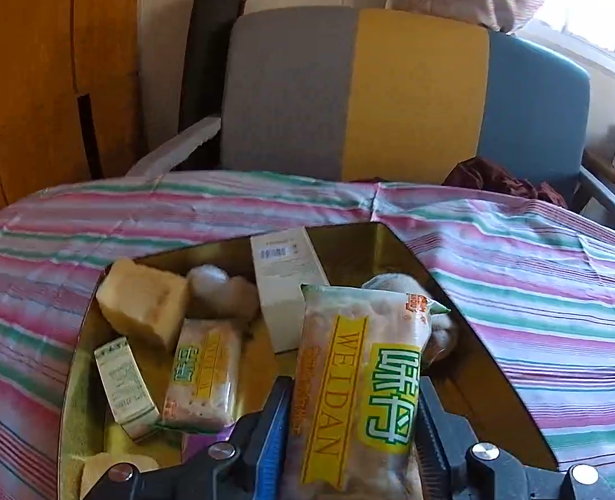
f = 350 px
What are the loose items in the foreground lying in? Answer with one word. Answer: Tray
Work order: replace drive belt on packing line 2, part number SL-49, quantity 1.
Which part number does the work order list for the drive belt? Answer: The part number listed for the drive belt is SL-49.
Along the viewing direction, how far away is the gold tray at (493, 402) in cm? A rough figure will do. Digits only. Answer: 19
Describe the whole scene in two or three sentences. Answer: A gripper holds a wrapped WEIDAN snack packet above a gold-coloured tray containing another similar packet, small boxes, a yellowish block and some other items. The tray rests on a striped cloth in pink, green and white. Behind it is a chair with a grey, yellow and blue back, with wooden panelling on the left.
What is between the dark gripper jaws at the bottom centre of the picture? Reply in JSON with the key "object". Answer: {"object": "snack packet labelled WEIDAN"}
